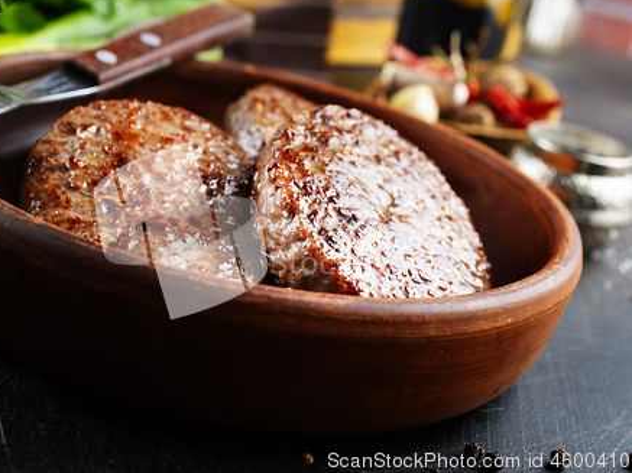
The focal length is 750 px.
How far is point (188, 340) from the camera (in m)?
0.196
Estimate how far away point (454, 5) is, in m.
0.509
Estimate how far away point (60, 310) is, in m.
0.200
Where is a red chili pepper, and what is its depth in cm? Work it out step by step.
Pixel: (508, 107)
Opposite edges: (489, 88), (528, 125)
Size in pixels = sqrt((528 - 489)**2 + (125 - 88)**2) = 54 px
True size ~ 3.3 cm
Depth = focal length * true size / size in pixels = 750 * 3.3 / 54 = 45.8 cm
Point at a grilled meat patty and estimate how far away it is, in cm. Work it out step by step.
Pixel: (363, 213)
Opposite edges: (262, 155), (490, 285)
Size in pixels = sqrt((490 - 262)**2 + (285 - 155)**2) = 262 px
True size ~ 8.3 cm
Depth = focal length * true size / size in pixels = 750 * 8.3 / 262 = 23.8 cm
